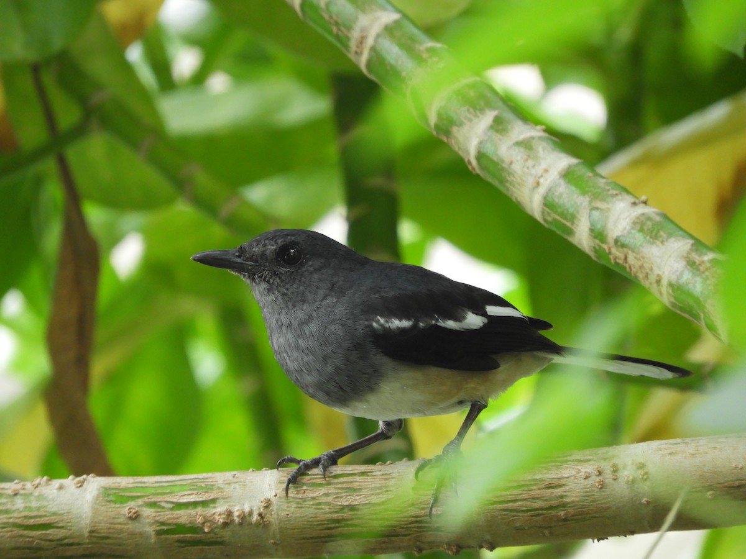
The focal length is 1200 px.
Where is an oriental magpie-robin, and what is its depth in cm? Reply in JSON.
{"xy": [393, 338], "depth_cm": 43.6}
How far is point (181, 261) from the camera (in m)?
0.622
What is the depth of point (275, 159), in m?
0.623
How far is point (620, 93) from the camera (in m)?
0.586
